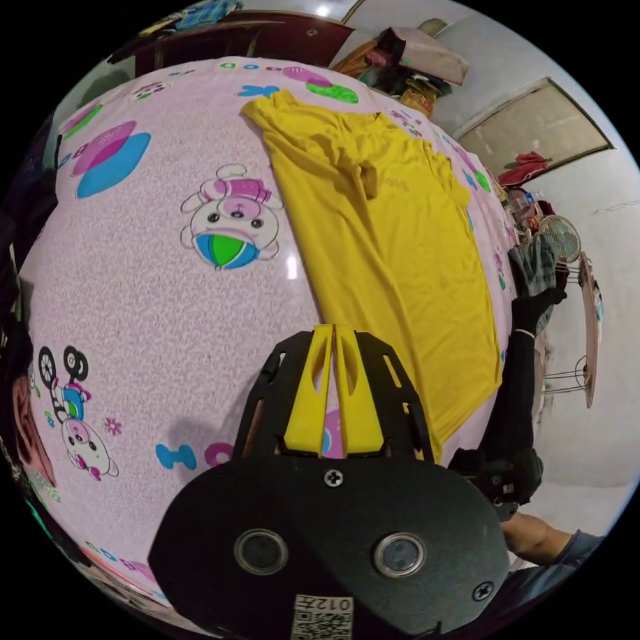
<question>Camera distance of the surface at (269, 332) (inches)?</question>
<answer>The surface at (269, 332) lies at roughly 7.1 inches from the camera.</answer>
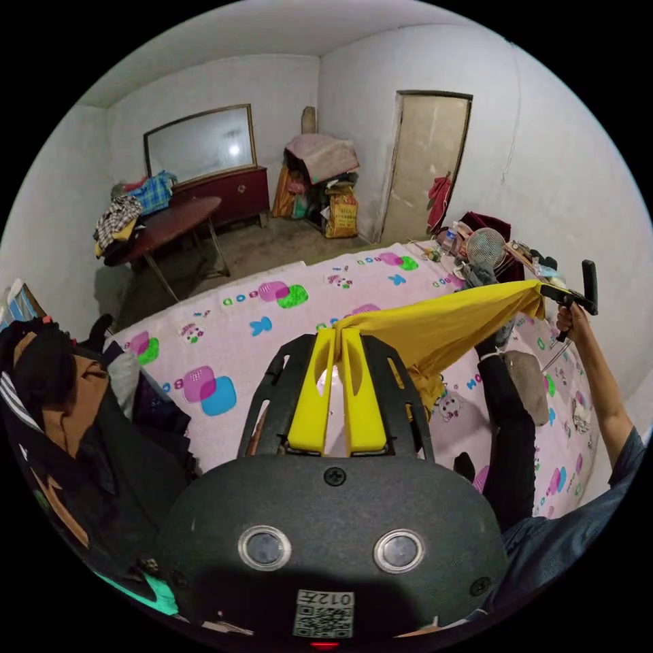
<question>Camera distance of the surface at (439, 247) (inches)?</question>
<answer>The surface at (439, 247) lies at roughly 43.0 inches from the camera.</answer>
